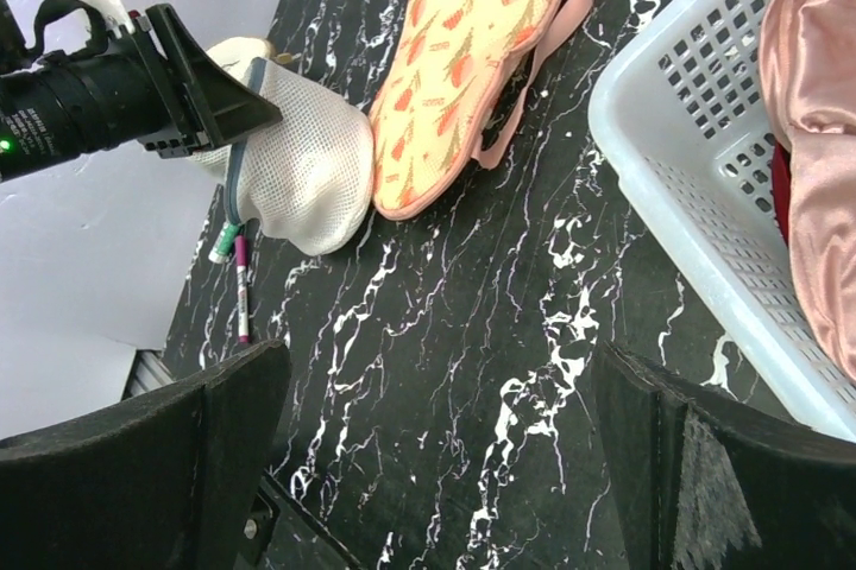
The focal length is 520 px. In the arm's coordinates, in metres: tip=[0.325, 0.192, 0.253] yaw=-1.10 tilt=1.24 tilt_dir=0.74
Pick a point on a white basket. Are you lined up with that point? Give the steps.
White basket: at (678, 118)
Spot straight below the gripper: (667, 394)
Error right in the picture: about 0.040 m
Error up in the picture: about 0.156 m
Picture right, in the arm's axes = (cos(yaw), sin(yaw)) = (cos(-1.10), sin(-1.10)) = (0.454, -0.891)
Picture up, in the arm's axes = (-sin(yaw), cos(yaw)) = (0.891, 0.454)
Move = error right * picture right + error up * picture up = 0.040 * (0.454, -0.891) + 0.156 * (0.891, 0.454) = (0.157, 0.035) m
New position = tip + move = (0.325, 0.192) + (0.157, 0.035) = (0.482, 0.227) m
Distance to move = sqrt(0.157^2 + 0.035^2) = 0.161 m
Lined up (within 0.02 m)? 0.161 >= 0.02, so no
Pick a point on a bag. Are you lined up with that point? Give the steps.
Bag: at (467, 40)
Spot straight below the gripper: (667, 394)
Error right in the picture: about -0.113 m
Error up in the picture: about 0.293 m
Picture right, in the arm's axes = (cos(yaw), sin(yaw)) = (cos(-1.10), sin(-1.10)) = (0.454, -0.891)
Picture up, in the arm's axes = (-sin(yaw), cos(yaw)) = (0.891, 0.454)
Move = error right * picture right + error up * picture up = -0.113 * (0.454, -0.891) + 0.293 * (0.891, 0.454) = (0.210, 0.234) m
New position = tip + move = (0.325, 0.192) + (0.210, 0.234) = (0.535, 0.426) m
Distance to move = sqrt(0.210^2 + 0.234^2) = 0.314 m
Lined up (within 0.02 m)? 0.314 >= 0.02, so no
